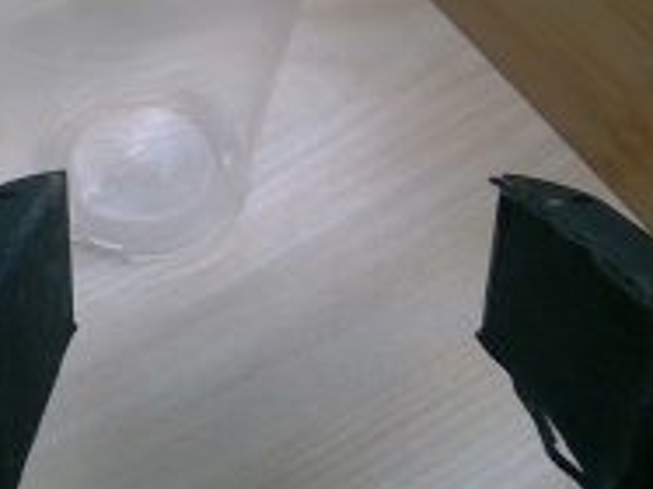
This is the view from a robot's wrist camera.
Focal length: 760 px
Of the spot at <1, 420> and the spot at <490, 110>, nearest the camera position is the spot at <1, 420>.
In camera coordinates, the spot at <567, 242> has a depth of 0.09 metres.
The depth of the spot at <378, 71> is 0.20 metres.
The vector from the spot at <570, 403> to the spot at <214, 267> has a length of 0.09 metres.
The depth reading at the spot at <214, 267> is 0.16 metres.
